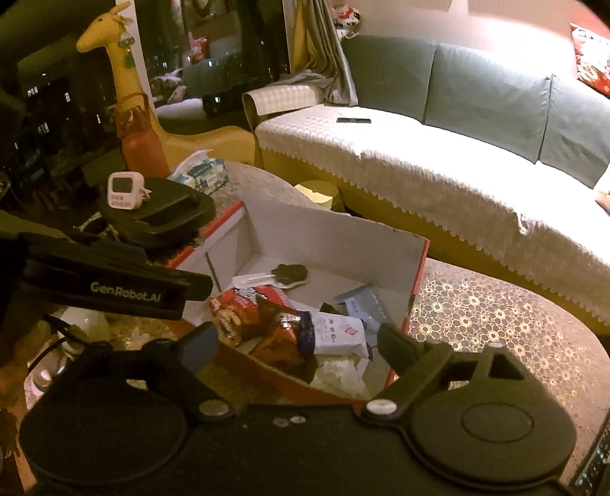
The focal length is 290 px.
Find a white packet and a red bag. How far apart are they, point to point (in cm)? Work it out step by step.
White packet: at (339, 332), depth ≈ 29.8 cm
Red bag: at (232, 312), depth ≈ 35.7 cm
Gap in the image plane ≈ 12.9 cm
Depth gap = 35.7 − 29.8 = 5.9 cm
Straight-line distance = √(gap in the image plane² + depth gap²) = √(12.9² + 5.9²) = 14.2 cm
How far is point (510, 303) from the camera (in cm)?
35.9
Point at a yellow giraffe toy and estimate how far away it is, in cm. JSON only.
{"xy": [126, 76], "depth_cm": 81.1}
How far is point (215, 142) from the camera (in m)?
1.24
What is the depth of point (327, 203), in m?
1.14
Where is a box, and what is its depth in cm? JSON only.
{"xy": [336, 237], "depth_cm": 39.1}
